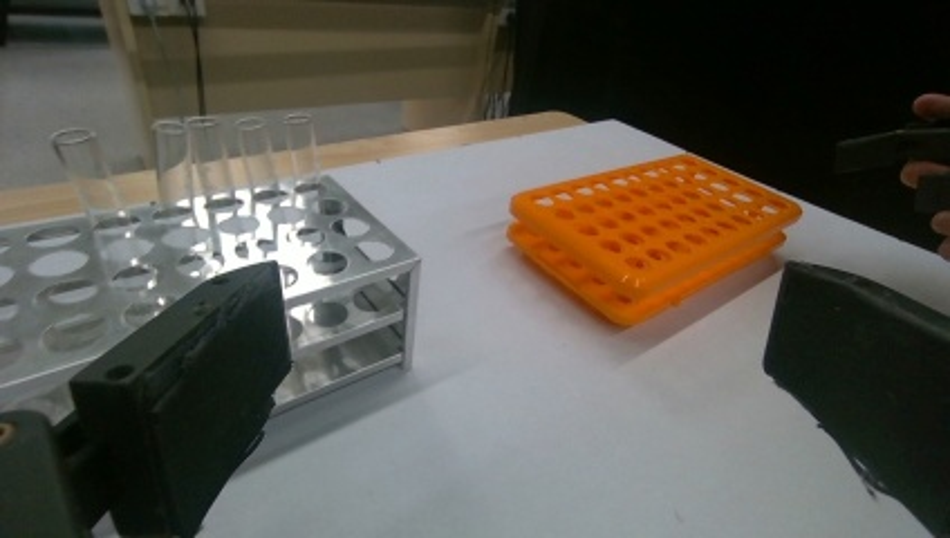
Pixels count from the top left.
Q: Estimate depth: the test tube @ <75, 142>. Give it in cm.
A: 19.3cm, roughly.
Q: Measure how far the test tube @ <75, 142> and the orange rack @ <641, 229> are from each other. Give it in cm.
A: About 32.2cm.
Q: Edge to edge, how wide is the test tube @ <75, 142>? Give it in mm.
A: Maybe 14mm.
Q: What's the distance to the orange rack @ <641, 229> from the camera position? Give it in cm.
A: Around 34.9cm.
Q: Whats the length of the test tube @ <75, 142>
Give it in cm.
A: Estimated 4.4cm.
